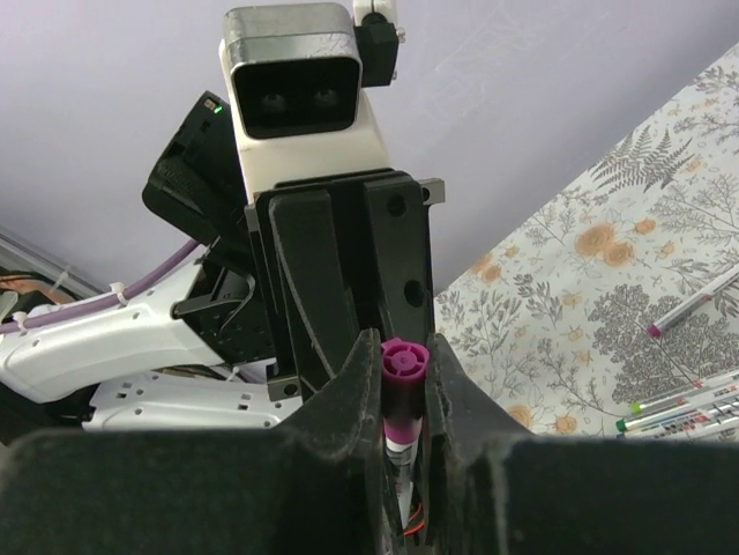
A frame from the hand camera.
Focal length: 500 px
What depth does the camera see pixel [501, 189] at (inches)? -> 26.6 inches
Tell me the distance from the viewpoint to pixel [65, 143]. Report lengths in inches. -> 24.0 inches
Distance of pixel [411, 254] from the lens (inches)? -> 7.3 inches
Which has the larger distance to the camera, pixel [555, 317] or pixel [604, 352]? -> pixel [555, 317]
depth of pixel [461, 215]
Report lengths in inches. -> 27.3 inches
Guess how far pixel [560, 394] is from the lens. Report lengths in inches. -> 17.7 inches
